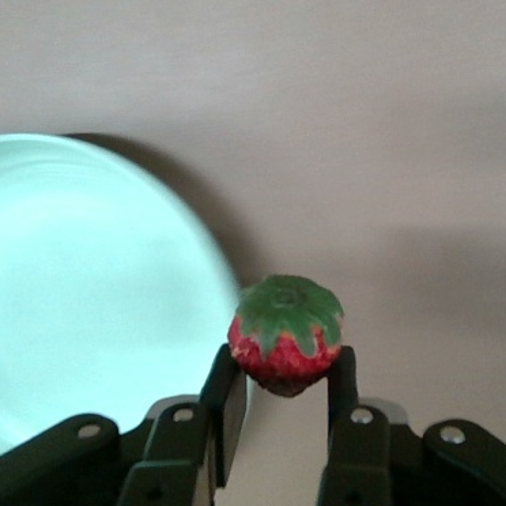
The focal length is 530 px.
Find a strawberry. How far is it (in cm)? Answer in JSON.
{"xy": [284, 329], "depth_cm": 13.5}
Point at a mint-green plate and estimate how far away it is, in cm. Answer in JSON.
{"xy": [56, 289], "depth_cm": 26.7}
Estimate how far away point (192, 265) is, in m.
0.25
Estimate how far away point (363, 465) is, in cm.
9.4
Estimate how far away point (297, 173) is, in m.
0.24
